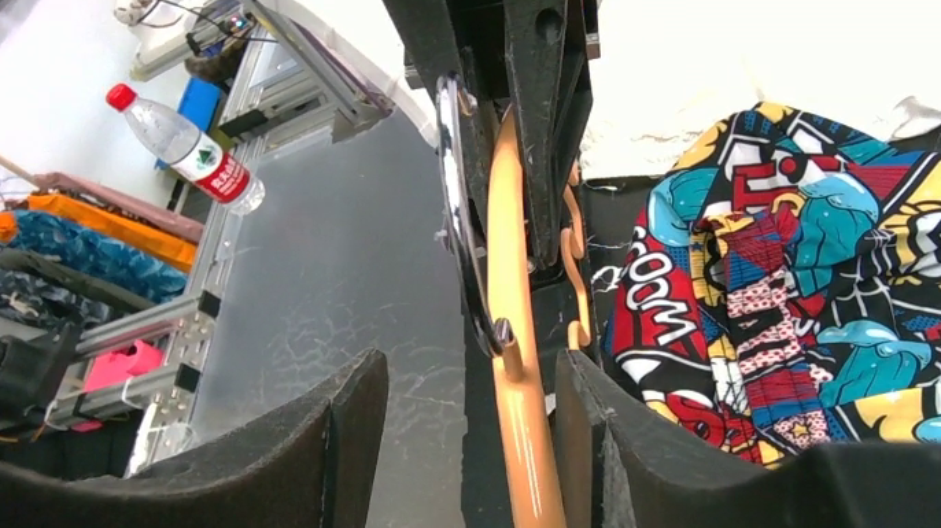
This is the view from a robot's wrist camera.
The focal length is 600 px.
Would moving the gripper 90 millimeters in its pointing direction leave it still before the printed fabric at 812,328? yes
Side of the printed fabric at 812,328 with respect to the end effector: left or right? Going by the photo, right.
